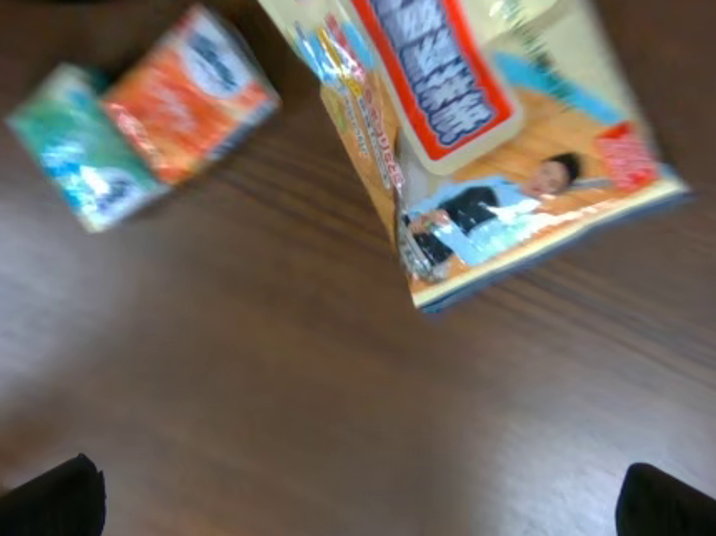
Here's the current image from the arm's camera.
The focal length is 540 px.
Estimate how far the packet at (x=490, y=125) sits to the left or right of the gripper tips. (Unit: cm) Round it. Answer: 6 centimeters to the right.
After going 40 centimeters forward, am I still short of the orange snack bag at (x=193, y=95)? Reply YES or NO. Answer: NO
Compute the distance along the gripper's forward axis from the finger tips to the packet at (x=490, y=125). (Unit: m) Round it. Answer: Approx. 0.18 meters.
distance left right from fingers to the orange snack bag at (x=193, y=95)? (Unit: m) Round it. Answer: 0.08 meters to the left, more or less.
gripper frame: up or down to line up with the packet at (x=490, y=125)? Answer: It's up.
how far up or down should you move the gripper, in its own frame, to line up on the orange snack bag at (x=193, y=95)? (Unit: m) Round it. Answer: Move 0.05 meters up.
